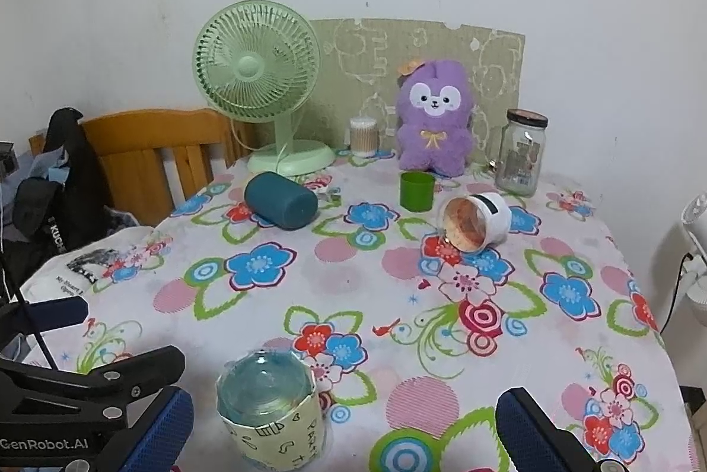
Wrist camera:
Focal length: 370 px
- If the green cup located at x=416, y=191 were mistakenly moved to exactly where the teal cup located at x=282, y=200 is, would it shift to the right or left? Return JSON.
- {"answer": "left"}
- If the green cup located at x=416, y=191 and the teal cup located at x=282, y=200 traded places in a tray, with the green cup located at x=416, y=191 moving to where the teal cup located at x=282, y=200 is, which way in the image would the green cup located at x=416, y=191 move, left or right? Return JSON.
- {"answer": "left"}
